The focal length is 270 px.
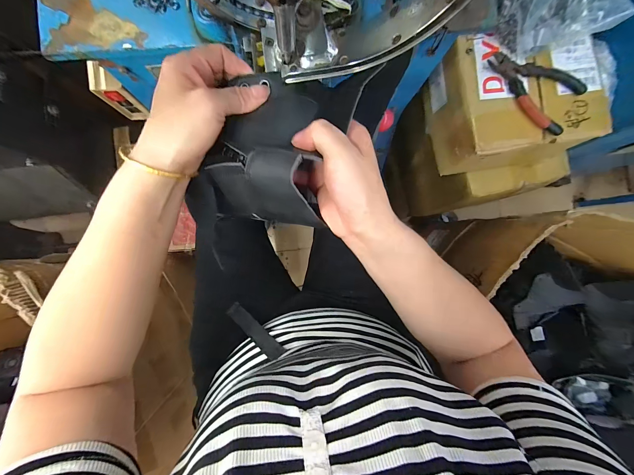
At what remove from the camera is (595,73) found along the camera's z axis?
424 mm

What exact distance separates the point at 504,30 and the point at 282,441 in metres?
0.589

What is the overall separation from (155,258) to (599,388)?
1.109m

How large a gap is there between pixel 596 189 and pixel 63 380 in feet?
5.684

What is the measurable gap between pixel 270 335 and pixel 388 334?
167mm

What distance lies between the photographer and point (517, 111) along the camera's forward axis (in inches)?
16.57

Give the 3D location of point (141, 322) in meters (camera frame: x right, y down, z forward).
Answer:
(-0.170, 0.083, 0.262)

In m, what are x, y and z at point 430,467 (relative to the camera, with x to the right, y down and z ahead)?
(0.067, 0.137, 0.160)

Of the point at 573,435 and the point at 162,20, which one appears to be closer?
the point at 573,435

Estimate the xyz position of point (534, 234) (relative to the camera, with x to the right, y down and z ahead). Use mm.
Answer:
(375, -5, 463)

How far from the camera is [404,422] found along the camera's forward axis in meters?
0.180

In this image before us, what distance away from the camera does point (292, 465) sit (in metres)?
0.173

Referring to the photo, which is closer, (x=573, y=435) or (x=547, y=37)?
(x=573, y=435)

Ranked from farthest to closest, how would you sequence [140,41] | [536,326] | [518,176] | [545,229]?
1. [536,326]
2. [518,176]
3. [545,229]
4. [140,41]

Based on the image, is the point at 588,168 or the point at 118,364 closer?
the point at 118,364

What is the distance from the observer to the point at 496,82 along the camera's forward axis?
16.40 inches

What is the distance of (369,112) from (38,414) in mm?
417

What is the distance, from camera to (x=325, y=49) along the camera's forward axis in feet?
0.673

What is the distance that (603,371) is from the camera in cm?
68.5

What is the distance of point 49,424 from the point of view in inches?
8.33

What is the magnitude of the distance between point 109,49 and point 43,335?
0.340 metres

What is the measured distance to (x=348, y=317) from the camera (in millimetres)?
395

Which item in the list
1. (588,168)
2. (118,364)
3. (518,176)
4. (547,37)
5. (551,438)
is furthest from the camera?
(588,168)
